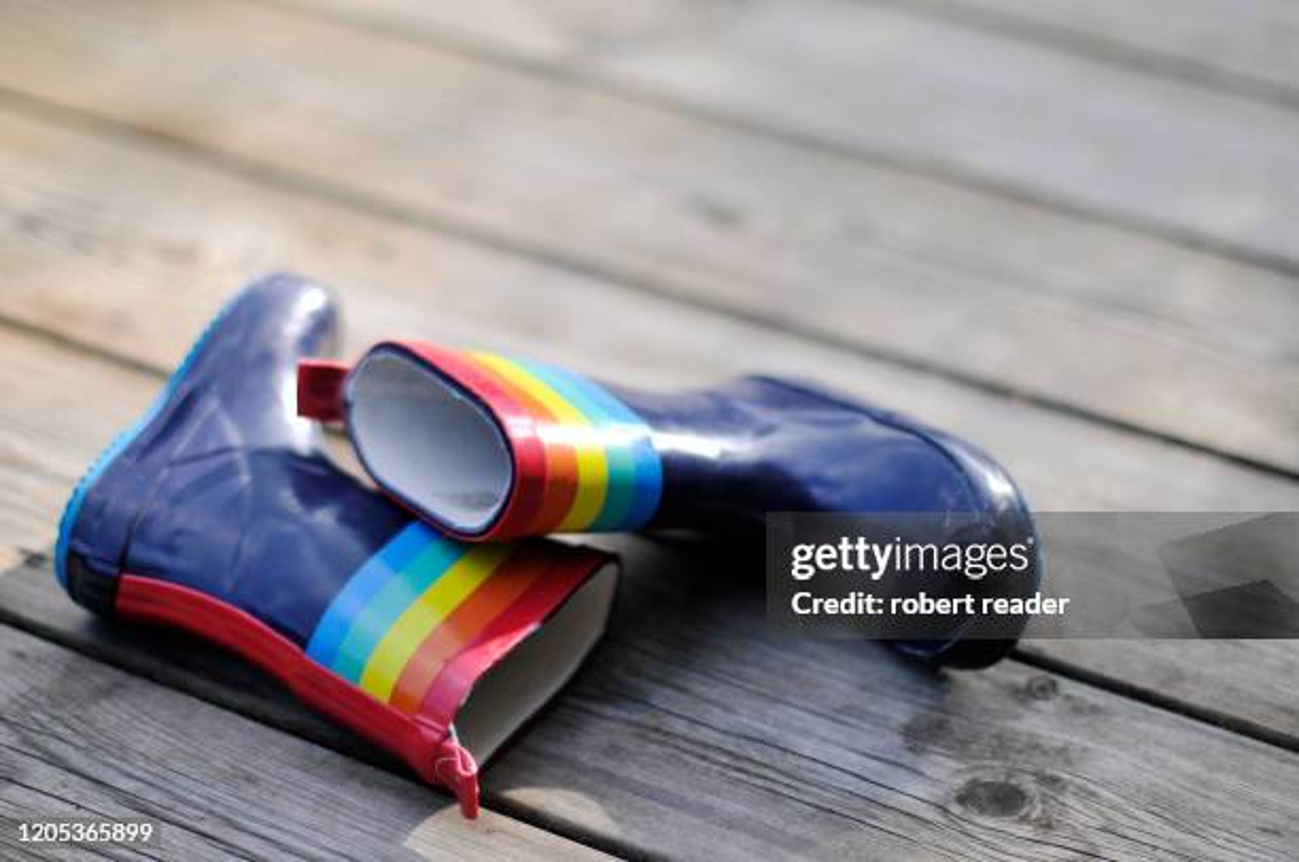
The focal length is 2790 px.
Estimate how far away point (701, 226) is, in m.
1.15
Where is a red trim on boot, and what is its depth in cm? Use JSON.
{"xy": [306, 680], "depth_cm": 84.9}
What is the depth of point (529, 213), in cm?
114.8
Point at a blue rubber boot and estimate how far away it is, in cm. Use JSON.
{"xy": [656, 457], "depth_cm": 88.8}
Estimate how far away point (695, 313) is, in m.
1.09
